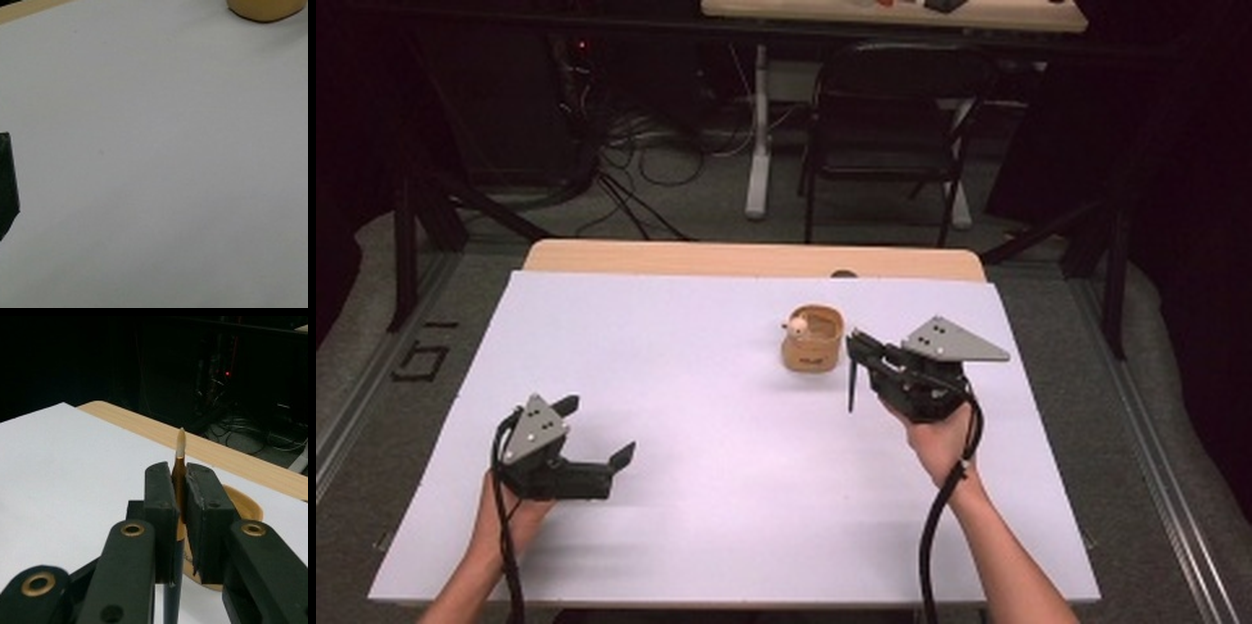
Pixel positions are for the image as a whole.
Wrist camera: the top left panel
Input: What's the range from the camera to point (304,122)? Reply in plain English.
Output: From the viewpoint of this photo, point (304,122) is 22.1 centimeters away.
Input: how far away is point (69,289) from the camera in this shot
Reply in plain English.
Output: Point (69,289) has a depth from the camera of 15.4 centimeters.
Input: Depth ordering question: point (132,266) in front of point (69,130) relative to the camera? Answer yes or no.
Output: yes
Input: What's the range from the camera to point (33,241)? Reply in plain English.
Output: The depth at point (33,241) is 17.2 centimeters.
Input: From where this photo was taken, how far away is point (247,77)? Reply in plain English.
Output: The image puts point (247,77) at a depth of 25.9 centimeters.
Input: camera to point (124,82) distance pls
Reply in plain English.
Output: The distance from the camera to point (124,82) is 26.5 centimeters.
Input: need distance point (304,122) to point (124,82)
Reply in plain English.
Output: In the real scene, point (304,122) and point (124,82) are separated by 13.4 centimeters, point to point.
